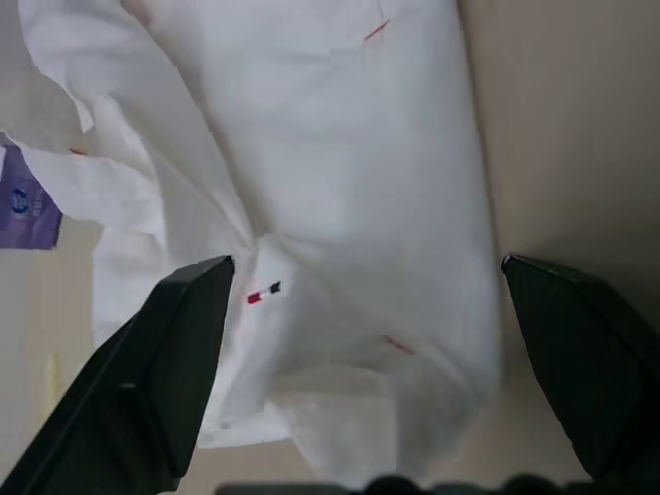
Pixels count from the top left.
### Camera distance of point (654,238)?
About 2.9in from the camera.

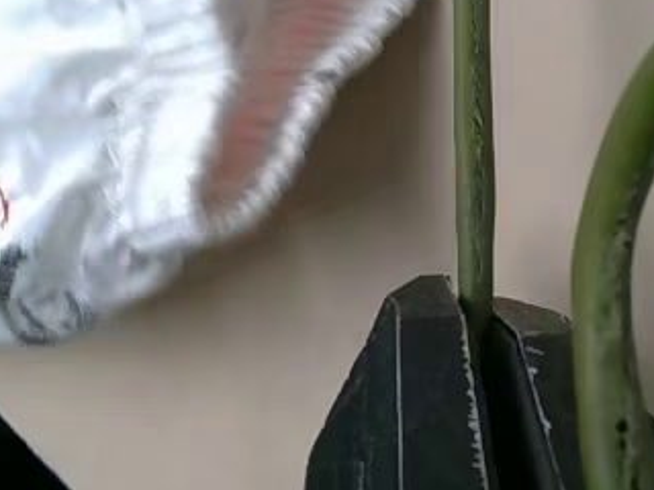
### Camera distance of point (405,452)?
About 2.4in from the camera.

